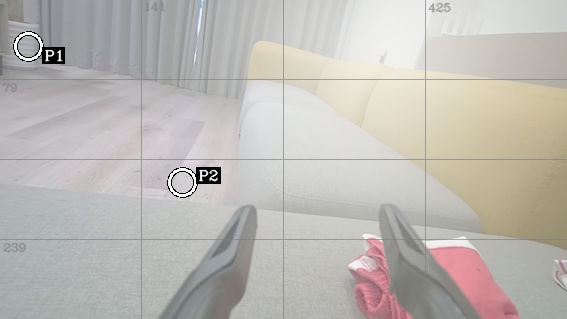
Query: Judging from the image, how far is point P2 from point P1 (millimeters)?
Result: 2319 mm
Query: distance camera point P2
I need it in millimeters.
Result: 1321 mm
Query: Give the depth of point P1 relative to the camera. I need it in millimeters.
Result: 2664 mm
